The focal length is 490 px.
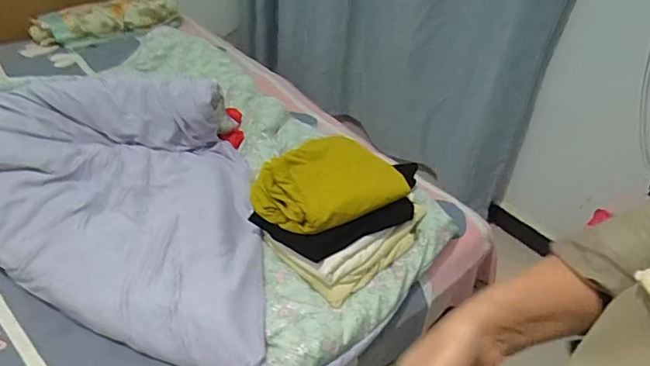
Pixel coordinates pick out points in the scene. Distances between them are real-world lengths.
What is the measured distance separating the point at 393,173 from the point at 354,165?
9.1 cm

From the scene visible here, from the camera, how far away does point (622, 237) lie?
1.262ft

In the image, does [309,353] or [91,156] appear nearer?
[309,353]

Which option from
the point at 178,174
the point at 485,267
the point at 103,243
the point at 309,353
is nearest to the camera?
the point at 309,353

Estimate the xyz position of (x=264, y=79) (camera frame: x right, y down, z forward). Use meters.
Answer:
(-0.197, -0.340, 1.602)

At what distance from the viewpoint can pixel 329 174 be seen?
3.473 feet

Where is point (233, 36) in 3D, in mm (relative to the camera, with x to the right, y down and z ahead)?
(-446, -719, 2386)

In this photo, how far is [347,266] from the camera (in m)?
1.015

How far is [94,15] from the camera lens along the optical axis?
5.769 feet

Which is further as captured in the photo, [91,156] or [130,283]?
[91,156]

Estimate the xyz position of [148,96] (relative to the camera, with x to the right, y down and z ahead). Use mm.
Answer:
(-436, -213, 1204)

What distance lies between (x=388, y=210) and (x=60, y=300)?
69.3 cm

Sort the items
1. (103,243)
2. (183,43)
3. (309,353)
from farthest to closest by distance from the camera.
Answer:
(183,43), (103,243), (309,353)

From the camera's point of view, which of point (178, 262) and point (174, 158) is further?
point (174, 158)

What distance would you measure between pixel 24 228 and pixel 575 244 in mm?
1033

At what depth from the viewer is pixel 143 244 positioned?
41.07 inches

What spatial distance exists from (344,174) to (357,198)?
0.229 ft

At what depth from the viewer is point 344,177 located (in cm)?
106.1

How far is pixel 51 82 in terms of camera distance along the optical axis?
3.979 ft

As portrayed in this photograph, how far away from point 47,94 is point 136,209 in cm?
37.9

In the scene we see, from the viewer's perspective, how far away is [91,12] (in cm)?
175.2

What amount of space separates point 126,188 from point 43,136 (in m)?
0.247

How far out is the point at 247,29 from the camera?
7.480ft
